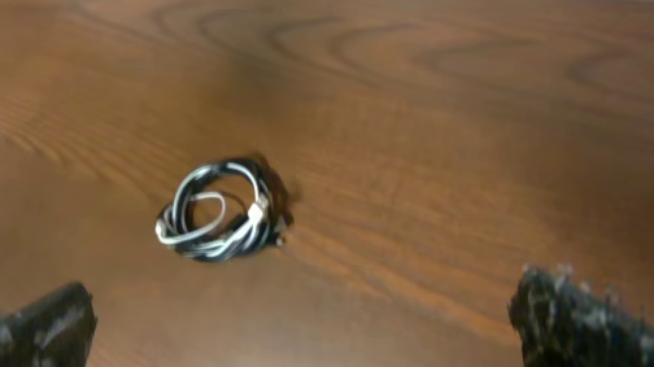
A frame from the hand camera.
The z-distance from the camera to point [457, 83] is 42.8 cm.
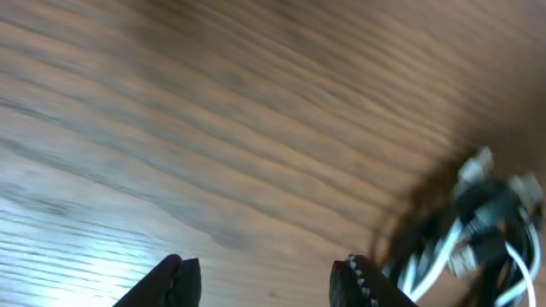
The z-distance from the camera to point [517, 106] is 23.2 cm.
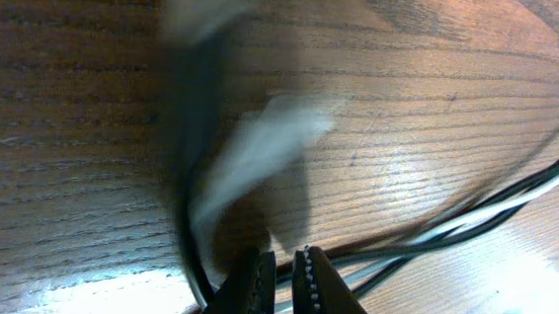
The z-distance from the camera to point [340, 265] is 12.1 cm.
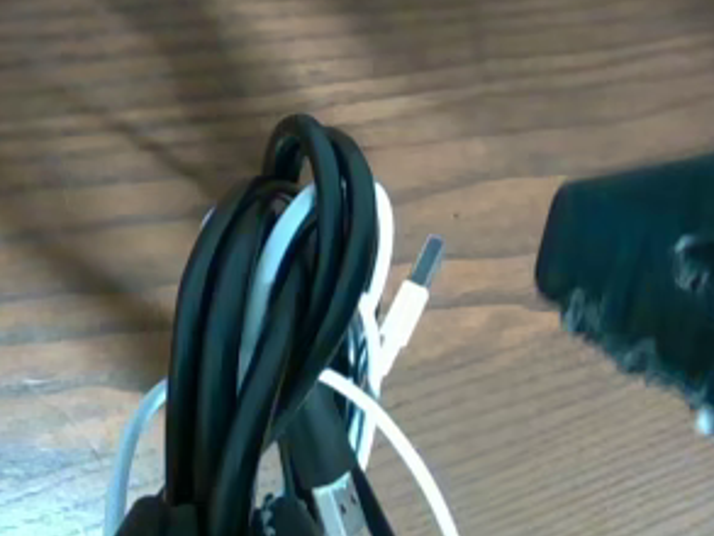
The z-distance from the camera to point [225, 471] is 8.8 cm.
